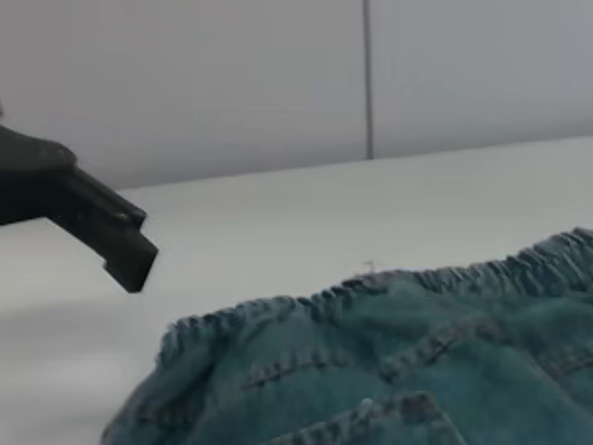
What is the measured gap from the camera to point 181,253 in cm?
71.6

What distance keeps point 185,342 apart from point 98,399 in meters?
0.046

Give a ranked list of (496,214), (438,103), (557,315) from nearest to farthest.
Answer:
(557,315) → (496,214) → (438,103)

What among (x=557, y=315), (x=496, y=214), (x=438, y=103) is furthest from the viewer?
(x=438, y=103)

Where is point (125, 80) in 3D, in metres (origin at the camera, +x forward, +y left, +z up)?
(0.844, 0.122, 0.101)

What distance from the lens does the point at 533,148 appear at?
0.910 metres

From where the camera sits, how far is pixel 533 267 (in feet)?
1.981

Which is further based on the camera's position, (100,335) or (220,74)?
(220,74)

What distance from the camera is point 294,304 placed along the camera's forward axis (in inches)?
21.93

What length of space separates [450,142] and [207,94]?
199mm

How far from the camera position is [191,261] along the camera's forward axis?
27.53 inches

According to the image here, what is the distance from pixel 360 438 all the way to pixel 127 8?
1.534 ft

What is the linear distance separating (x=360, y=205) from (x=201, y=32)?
0.176 meters

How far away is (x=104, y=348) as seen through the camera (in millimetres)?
582

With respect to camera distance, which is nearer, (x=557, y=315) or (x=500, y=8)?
(x=557, y=315)

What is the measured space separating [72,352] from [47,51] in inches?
12.30

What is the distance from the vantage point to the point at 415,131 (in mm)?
913

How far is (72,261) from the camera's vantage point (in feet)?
2.329

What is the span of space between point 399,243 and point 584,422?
0.943ft

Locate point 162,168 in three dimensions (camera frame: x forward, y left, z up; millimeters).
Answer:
(872, 99, 40)

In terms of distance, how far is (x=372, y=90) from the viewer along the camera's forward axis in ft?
2.927

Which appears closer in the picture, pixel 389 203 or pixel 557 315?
pixel 557 315

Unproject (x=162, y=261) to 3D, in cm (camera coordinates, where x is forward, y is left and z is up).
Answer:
(70.2, 8.0, -2.3)
